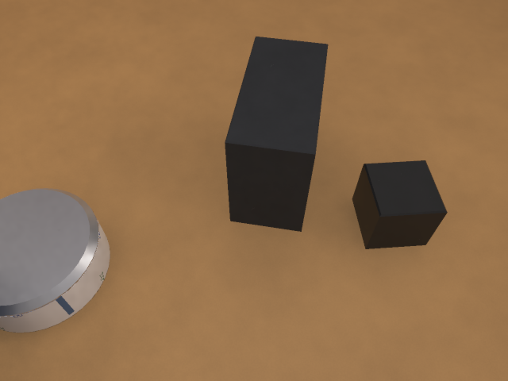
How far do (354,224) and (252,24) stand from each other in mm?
255

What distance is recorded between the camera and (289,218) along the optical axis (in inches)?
11.22

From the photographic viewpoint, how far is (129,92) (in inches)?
15.00

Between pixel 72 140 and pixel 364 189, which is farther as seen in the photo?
pixel 72 140

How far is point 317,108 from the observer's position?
0.826 ft

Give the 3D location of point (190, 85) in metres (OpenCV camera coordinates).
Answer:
(-0.058, -0.095, 0.387)

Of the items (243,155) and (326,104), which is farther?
(326,104)

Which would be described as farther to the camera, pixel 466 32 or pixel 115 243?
pixel 466 32

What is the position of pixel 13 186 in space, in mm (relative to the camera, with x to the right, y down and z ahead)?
(-178, -3, 317)

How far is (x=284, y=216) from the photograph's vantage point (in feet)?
0.93

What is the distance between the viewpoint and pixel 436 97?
0.38 meters

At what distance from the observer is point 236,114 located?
24.8cm

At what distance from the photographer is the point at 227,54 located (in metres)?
0.41

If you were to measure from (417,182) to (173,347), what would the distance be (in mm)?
179

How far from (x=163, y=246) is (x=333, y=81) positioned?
0.716 ft

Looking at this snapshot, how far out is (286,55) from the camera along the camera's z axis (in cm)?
28.2

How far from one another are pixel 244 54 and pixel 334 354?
0.29 metres
